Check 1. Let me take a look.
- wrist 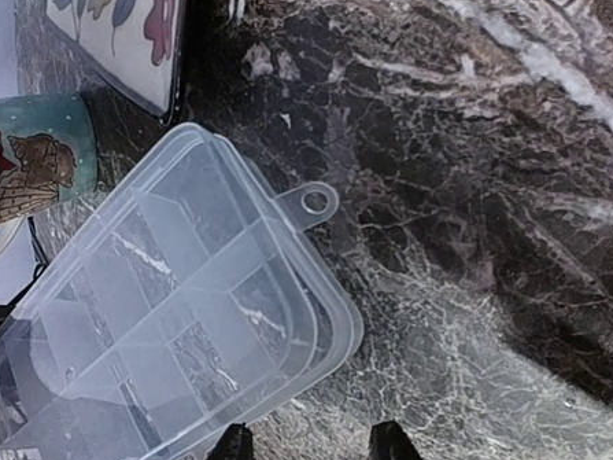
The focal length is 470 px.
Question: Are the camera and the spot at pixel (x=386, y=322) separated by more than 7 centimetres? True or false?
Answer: true

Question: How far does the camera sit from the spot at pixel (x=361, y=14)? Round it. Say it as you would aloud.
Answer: eleven centimetres

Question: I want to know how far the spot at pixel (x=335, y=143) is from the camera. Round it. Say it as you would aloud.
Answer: thirteen centimetres

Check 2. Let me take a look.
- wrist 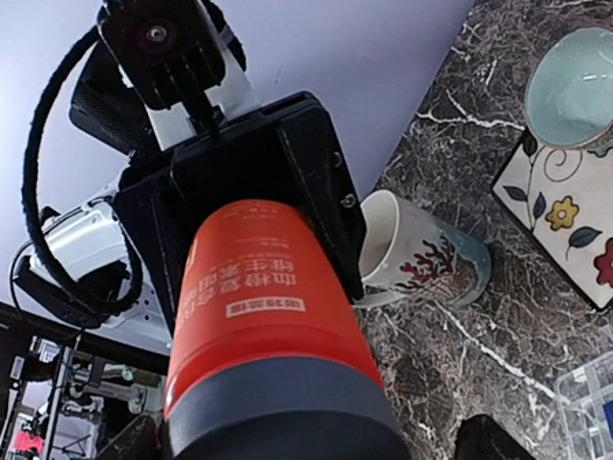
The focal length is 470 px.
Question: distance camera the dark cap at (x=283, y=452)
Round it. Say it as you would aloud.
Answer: eight centimetres

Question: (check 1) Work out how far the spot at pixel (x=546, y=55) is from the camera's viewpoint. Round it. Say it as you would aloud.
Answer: eight centimetres

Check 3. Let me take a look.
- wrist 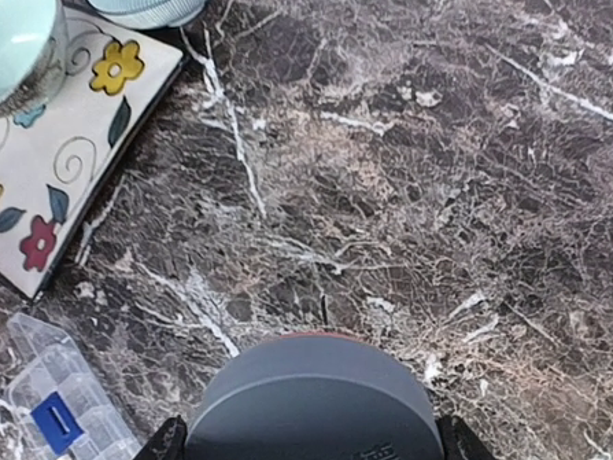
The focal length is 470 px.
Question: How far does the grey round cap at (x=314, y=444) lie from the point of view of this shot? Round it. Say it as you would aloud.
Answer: eight centimetres

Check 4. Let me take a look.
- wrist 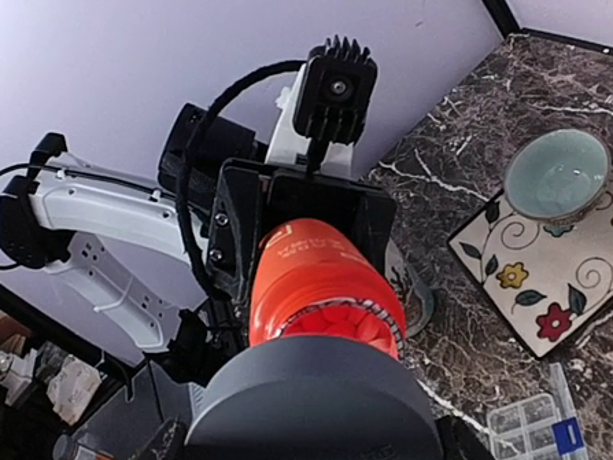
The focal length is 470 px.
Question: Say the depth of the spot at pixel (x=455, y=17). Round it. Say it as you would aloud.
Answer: seventy-five centimetres

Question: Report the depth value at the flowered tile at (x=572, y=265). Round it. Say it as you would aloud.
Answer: forty-three centimetres

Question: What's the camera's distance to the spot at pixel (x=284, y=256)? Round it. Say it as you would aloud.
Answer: seventeen centimetres

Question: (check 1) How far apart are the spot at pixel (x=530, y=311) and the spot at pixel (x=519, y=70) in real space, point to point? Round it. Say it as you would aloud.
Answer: five centimetres

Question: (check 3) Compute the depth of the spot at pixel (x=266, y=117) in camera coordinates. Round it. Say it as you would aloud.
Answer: thirty centimetres

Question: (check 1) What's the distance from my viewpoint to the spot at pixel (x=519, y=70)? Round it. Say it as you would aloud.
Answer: eight centimetres

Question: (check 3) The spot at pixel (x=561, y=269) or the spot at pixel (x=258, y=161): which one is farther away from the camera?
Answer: the spot at pixel (x=258, y=161)

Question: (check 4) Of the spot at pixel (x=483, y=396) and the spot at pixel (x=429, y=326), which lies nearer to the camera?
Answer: the spot at pixel (x=483, y=396)

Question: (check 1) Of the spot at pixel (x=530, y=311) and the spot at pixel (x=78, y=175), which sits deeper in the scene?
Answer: the spot at pixel (x=78, y=175)

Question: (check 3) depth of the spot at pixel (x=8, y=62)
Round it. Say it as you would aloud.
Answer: thirty-one centimetres

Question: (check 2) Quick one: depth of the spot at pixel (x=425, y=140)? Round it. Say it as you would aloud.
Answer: sixty-six centimetres

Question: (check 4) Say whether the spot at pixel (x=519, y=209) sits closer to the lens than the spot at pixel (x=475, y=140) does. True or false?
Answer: true

